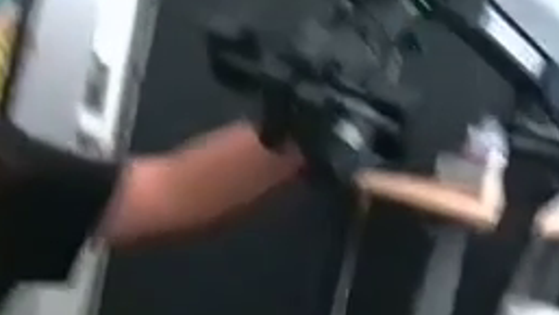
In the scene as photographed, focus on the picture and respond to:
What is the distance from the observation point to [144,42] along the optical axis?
2.237 meters

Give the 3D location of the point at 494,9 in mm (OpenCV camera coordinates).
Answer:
(209, -142, 682)

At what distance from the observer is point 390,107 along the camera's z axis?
53.1cm

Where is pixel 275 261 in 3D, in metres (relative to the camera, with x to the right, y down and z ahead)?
(-0.012, 0.413, 2.763)

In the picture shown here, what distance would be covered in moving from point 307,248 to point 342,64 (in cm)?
238.1

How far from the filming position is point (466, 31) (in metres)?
0.660

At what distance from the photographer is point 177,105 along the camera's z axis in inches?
91.31

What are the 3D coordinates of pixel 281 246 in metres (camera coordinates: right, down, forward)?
(0.014, 0.354, 2.766)

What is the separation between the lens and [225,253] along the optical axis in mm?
2599

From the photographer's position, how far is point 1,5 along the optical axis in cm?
258.0

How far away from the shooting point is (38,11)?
8.645 feet

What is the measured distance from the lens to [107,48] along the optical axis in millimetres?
2762

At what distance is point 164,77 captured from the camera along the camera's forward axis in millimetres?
2280
